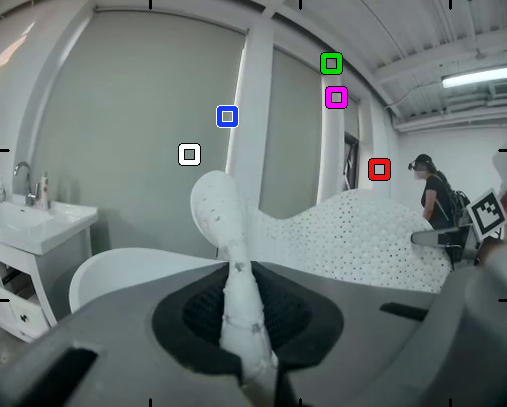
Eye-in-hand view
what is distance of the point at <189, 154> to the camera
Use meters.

0.95 metres

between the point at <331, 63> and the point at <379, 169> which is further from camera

the point at <379, 169>

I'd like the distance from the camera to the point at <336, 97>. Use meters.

1.34 metres

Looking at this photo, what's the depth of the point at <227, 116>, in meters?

1.03 metres

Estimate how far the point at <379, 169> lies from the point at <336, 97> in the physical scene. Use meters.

1.23 metres

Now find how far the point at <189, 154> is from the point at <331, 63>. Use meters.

1.93 metres

